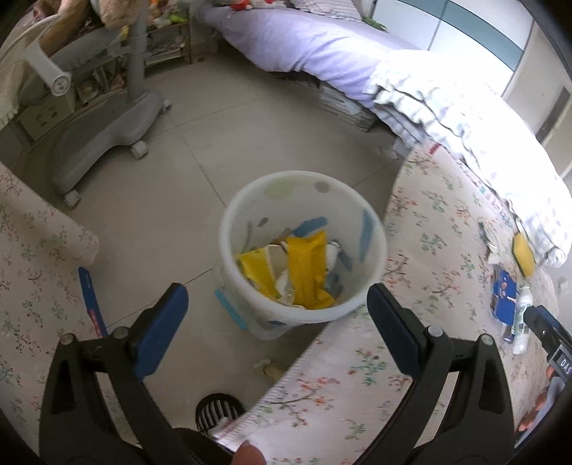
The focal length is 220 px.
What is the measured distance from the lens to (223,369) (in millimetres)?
394

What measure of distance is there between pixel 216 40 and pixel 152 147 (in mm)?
1158

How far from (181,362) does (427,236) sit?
524 mm

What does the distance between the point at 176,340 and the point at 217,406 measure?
0.176m

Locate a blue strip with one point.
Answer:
[91, 300]

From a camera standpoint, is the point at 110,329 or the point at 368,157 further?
the point at 368,157

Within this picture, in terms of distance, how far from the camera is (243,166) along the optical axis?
67.0cm

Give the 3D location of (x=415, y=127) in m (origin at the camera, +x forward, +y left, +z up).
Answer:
(0.433, -0.346, 0.245)

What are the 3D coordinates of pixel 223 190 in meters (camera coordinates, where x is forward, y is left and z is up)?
(0.618, 0.154, 0.102)

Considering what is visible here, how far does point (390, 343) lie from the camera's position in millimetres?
77

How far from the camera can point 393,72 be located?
1.252ft

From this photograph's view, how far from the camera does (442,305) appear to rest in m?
0.195

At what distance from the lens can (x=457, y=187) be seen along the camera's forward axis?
298mm

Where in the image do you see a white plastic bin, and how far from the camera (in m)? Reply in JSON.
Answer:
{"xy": [304, 200], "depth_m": 0.311}

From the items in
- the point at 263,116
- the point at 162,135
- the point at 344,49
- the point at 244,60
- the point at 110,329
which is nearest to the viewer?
the point at 110,329

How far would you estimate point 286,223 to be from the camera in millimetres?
355

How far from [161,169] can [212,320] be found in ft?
1.621

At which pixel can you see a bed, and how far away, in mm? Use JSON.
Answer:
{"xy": [321, 47], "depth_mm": 547}

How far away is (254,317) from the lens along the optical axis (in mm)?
346

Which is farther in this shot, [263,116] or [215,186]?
[263,116]
